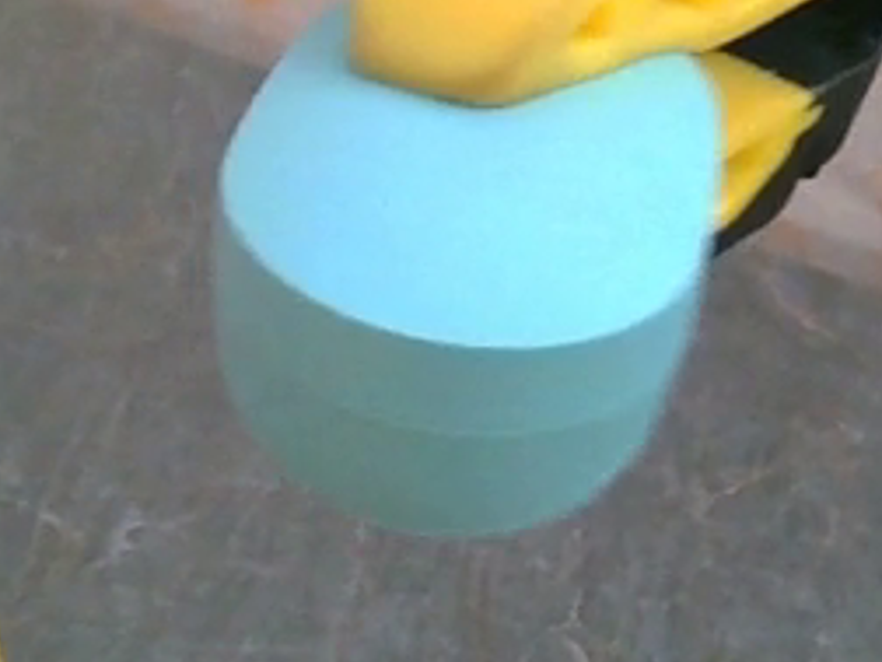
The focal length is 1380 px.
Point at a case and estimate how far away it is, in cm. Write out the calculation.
Location: (460, 295)
Edge pixels: (215, 247), (693, 316)
Size in pixels = √((693 - 215)² + (316 - 247)²) = 483 px
Actual size ≈ 3.7 cm
Depth = focal length × actual size / size in pixels = 1380 × 3.7 / 483 = 10.6 cm
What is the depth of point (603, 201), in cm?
10.9
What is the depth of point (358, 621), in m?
0.51
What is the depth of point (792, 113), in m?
0.17
